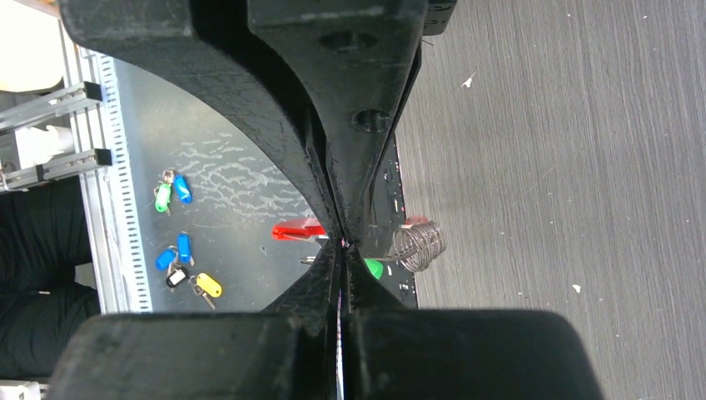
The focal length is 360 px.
How far away does the spot at pixel <334, 222> sit from the point where this was shot?
Answer:
About 4.9 in
I want to know how far the spot at pixel <414, 349> is from the camera.
Answer:
About 1.3 in
distance camera the spot at pixel <157, 202>
Answer:
About 23.6 in
Estimate how far from the lens the spot at pixel <203, 136> is.
Answer:
About 22.3 in
